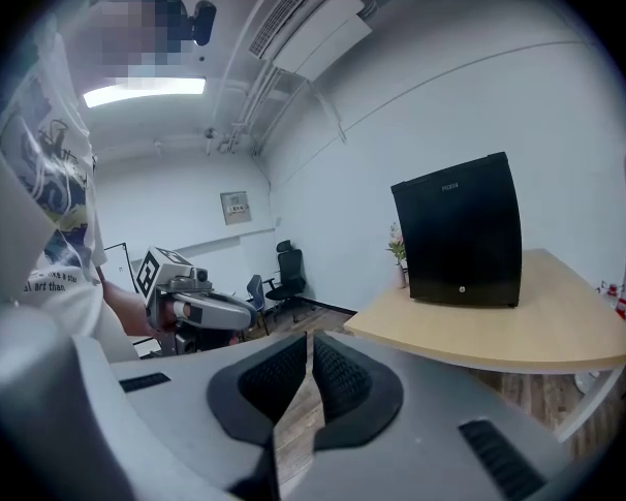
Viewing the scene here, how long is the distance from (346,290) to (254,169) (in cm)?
263.0

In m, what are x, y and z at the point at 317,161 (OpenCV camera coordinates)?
(0.059, -1.108, 1.811)

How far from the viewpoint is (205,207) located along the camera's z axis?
213.7 cm

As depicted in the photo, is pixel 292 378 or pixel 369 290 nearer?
pixel 292 378

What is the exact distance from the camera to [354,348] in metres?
0.075

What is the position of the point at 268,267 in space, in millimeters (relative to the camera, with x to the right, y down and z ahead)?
(-785, 288, 2665)

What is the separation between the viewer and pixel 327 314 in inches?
83.36

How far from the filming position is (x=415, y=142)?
3.250 ft

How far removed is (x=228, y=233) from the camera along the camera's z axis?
232.8cm

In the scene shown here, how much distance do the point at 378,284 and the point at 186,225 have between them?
8.919 ft

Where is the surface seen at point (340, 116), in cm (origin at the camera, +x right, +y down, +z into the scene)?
(30.0, -147.3, 141.1)

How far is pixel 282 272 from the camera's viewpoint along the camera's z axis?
2582mm

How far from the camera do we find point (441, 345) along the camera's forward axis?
0.316 meters

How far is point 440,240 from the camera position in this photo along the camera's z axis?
0.448 m

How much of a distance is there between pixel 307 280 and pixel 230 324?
2.395 metres

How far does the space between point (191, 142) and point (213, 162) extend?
0.508 metres

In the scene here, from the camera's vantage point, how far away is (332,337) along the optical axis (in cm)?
9.2

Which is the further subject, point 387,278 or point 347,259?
point 347,259

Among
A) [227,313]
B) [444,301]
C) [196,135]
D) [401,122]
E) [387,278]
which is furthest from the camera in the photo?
[196,135]

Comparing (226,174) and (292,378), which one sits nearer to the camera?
(292,378)

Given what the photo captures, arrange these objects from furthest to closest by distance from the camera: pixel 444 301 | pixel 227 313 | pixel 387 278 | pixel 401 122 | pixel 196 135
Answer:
pixel 196 135
pixel 387 278
pixel 401 122
pixel 444 301
pixel 227 313

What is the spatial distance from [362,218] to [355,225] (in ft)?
0.357

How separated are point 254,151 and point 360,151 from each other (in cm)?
218.3
